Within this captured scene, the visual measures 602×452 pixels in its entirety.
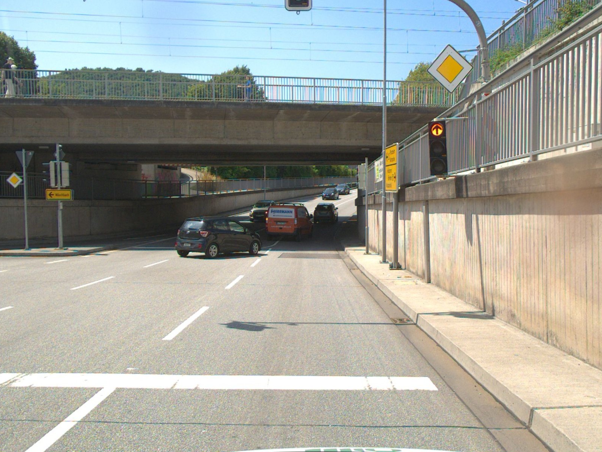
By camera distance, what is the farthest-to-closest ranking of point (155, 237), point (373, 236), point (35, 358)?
1. point (155, 237)
2. point (373, 236)
3. point (35, 358)

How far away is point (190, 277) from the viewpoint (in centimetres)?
1593

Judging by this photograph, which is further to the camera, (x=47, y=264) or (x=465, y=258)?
(x=47, y=264)

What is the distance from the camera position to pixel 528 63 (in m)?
7.74

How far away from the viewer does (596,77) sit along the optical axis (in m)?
5.90

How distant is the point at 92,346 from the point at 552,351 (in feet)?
17.0

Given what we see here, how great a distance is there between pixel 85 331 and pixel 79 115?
75.5ft

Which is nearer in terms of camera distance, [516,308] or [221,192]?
[516,308]

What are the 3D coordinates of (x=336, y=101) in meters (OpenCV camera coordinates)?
(1.72, -5.75, 29.44)

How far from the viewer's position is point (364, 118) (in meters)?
30.9

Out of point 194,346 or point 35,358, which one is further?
point 194,346

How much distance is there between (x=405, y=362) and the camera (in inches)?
262

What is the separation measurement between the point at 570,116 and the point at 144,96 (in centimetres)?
2760

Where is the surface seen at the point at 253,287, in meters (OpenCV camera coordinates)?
(-1.09, 1.33, 13.90)

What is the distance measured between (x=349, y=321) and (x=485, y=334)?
2.54 m

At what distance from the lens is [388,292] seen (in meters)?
12.7

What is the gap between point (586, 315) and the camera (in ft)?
19.7

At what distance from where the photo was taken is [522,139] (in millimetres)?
7914

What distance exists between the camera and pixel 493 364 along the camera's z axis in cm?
596

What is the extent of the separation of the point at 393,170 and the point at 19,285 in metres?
9.71

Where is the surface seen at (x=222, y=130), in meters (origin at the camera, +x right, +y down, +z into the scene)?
(-4.03, -4.66, 31.18)

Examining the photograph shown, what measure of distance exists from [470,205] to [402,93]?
2084cm

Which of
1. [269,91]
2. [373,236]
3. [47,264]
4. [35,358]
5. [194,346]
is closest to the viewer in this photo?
[35,358]
